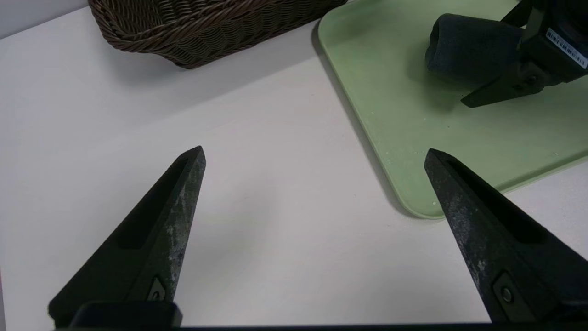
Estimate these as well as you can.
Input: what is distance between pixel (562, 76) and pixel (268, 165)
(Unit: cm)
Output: Around 26.4 centimetres, point to point.
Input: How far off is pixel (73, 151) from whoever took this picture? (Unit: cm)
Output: Roughly 35.4 centimetres.
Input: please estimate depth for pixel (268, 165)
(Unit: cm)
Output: 32.5 centimetres from the camera.
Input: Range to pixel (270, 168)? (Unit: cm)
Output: About 32.4 centimetres.
